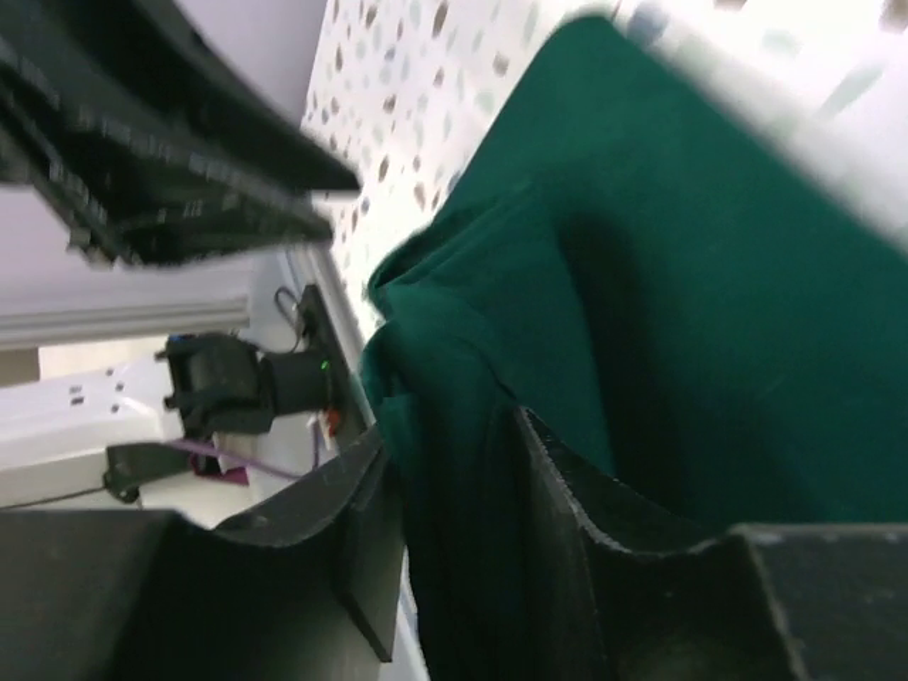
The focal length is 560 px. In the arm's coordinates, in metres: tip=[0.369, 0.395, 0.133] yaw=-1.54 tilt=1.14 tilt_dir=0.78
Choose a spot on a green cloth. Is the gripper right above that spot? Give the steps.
Green cloth: at (626, 275)
Spot straight below the gripper: (616, 388)
Error right in the image ≈ 0.000 m
Error up in the image ≈ 0.037 m
Image right, in the arm's axes = (cos(yaw), sin(yaw)) = (cos(-1.54), sin(-1.54)) = (0.031, -1.000)
Image up, in the arm's axes = (-sin(yaw), cos(yaw)) = (1.000, 0.031)
Move = error right · image right + error up · image up = 0.000 · (0.031, -1.000) + 0.037 · (1.000, 0.031) = (0.037, 0.001) m
Target = tip + move = (0.369, 0.395) + (0.037, 0.001) = (0.406, 0.396) m
Length of the move = √(0.037² + 0.001²) = 0.037 m
Lined up (within 0.02 m)? 0.037 ≥ 0.02, so no
